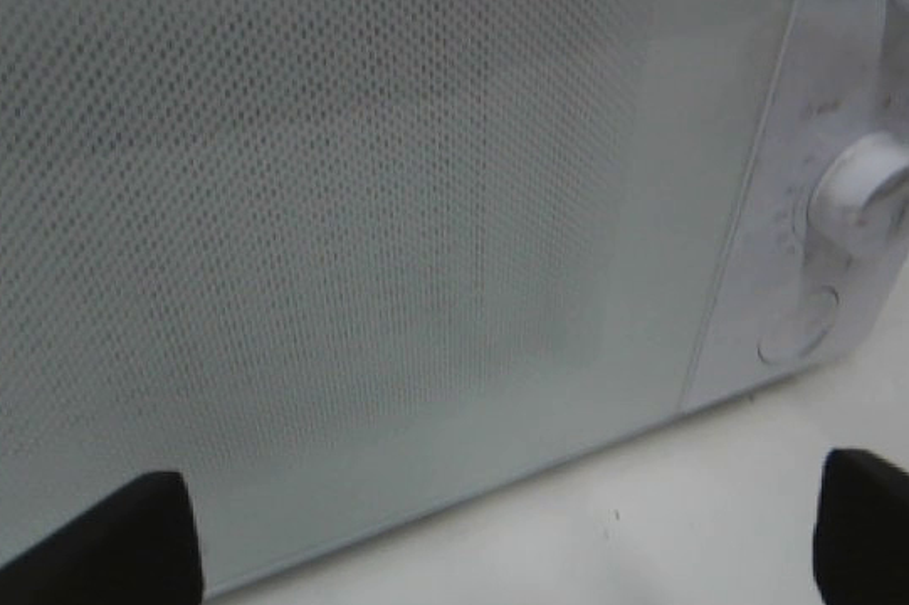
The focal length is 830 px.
the microwave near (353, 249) depth from viewpoint:
19.7 centimeters
the round button near (845, 210) depth from viewpoint:
26.3 centimeters
sideways move to the microwave:
Left: 3.6 centimeters
Vertical direction from the gripper axis to the microwave in wrist view:
Up
Camera frame vertical offset sign from the gripper axis for the round button near (845, 210):
Up
the round button near (845, 210) sideways distance from gripper:
Right: 10.8 centimeters
